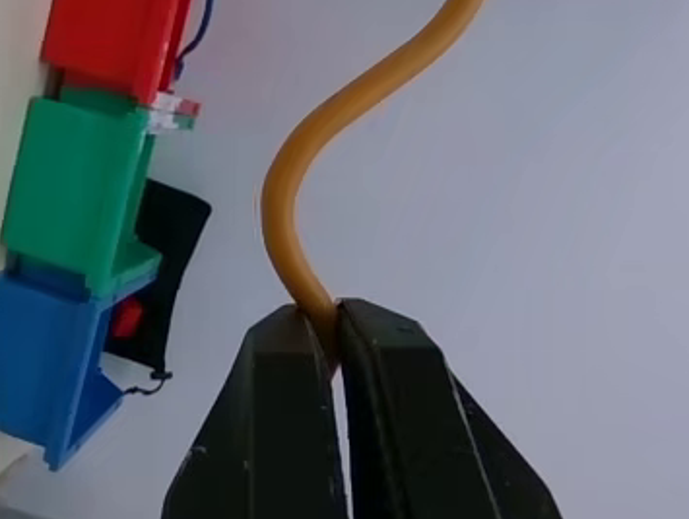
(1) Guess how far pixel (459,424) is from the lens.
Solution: 7.1cm
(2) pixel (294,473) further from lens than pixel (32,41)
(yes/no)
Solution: no
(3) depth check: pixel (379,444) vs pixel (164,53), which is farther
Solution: pixel (164,53)
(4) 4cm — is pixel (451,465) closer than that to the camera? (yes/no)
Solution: no
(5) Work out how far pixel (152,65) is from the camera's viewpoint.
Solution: 45.2cm
